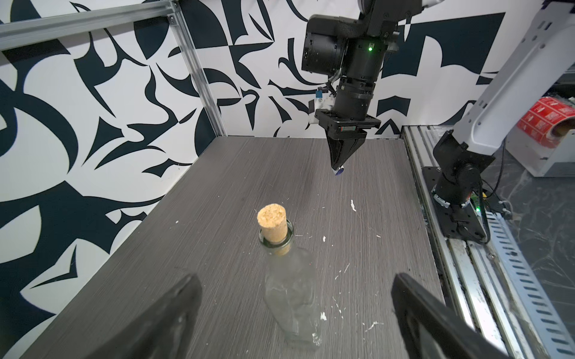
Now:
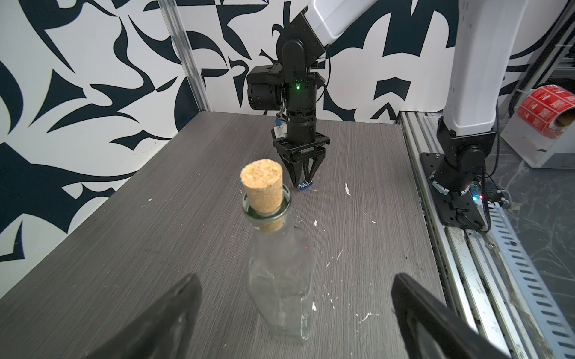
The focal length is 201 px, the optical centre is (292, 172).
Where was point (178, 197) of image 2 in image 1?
[201, 218]
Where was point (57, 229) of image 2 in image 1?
[101, 251]
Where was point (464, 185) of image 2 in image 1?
[464, 198]
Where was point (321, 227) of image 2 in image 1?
[329, 243]
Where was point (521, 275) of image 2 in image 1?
[521, 284]
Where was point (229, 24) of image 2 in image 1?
[240, 60]
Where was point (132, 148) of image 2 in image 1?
[160, 175]
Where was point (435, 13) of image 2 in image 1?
[427, 37]
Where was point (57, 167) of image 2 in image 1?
[102, 197]
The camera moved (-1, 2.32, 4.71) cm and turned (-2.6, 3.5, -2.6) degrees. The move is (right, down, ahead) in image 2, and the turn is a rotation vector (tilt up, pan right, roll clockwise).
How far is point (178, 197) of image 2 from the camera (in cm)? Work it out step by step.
In image 1: (201, 218)
Lens distortion: small
Without the rotation = (201, 218) rotated by (2.6, -3.5, 2.6) degrees = (185, 205)
Disparity in y = 205 - 197 = 8 px, too small to triangulate
Estimated depth ≈ 47.4 cm
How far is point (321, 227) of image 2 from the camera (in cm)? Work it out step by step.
In image 1: (329, 243)
Lens distortion: small
Without the rotation = (329, 243) rotated by (2.6, -3.5, 2.6) degrees = (313, 234)
Disparity in x = 313 - 321 = -8 px, too small to triangulate
Estimated depth ≈ 39.3 cm
